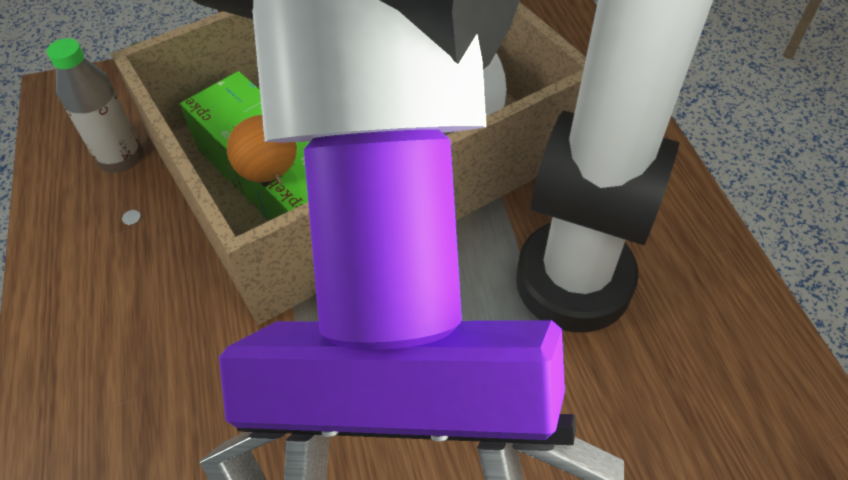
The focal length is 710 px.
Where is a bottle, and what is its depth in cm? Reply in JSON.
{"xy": [94, 108], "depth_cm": 72.3}
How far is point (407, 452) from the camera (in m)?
0.606
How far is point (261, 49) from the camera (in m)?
0.194
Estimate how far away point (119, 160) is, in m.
0.784
